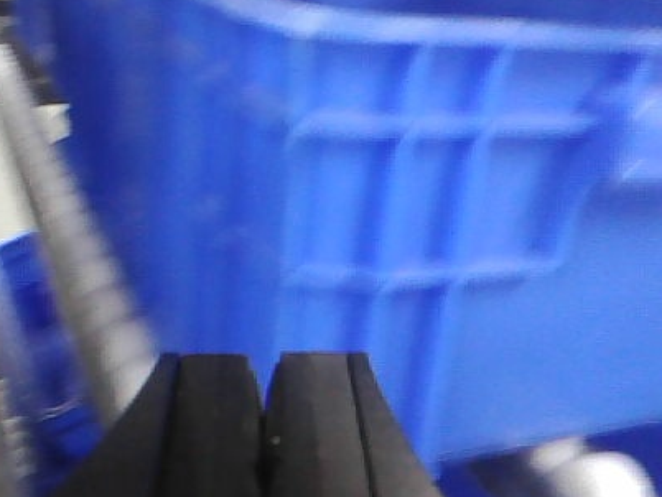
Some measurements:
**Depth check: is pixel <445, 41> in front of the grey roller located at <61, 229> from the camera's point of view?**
Yes.

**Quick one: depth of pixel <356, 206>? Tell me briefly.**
Close to 245 mm.

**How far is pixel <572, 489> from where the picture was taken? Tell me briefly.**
362 mm.

